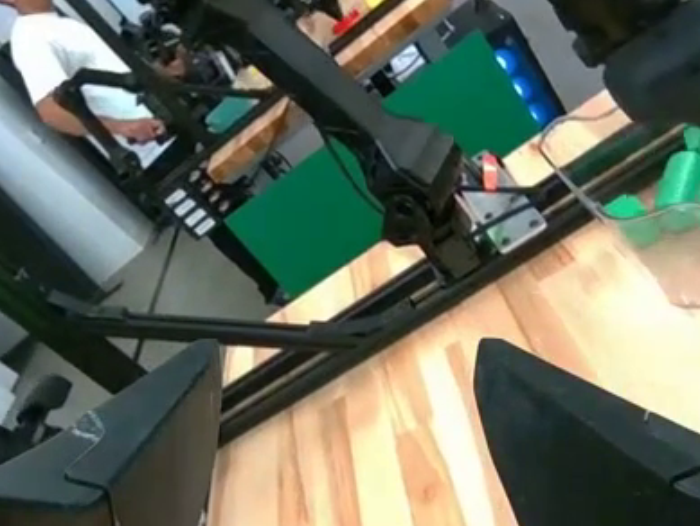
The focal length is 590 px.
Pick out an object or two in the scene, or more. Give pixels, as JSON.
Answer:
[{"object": "person", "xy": [67, 58]}]

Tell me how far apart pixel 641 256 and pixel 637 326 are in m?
0.055

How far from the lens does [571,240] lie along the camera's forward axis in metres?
0.560

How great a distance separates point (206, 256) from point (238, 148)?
2.039 metres

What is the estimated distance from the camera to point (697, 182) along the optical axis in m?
0.481

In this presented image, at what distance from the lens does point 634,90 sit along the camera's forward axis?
0.322 metres

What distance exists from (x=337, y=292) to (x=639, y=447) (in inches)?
26.94

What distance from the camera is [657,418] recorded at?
0.255 feet

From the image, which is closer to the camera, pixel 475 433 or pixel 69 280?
pixel 475 433

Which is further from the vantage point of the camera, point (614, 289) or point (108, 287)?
point (108, 287)

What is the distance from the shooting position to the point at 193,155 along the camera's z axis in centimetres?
171.0

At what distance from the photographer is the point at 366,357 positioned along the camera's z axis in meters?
0.623

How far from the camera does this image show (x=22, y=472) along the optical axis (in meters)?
0.058

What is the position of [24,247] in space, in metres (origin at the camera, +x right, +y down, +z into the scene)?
(-2.337, -0.111, 4.011)

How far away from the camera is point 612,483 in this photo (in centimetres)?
7.1

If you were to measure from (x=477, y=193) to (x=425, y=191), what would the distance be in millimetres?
105

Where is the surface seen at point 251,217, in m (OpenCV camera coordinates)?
(-0.278, -0.128, 1.612)

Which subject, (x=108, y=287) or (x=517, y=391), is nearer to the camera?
(x=517, y=391)
